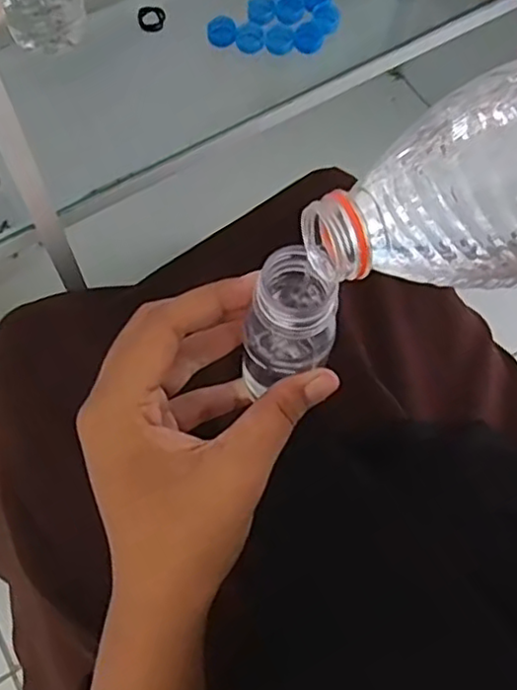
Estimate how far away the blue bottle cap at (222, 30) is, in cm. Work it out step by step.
Opposite edges: (222, 15), (222, 48)
Actual size ≈ 3.6 cm
Size in the image = 48 - 15 = 33 px
Focal length ≈ 660 px
Depth = focal length · actual size / size in the image = 660 · 3.6 / 33 = 72.0 cm
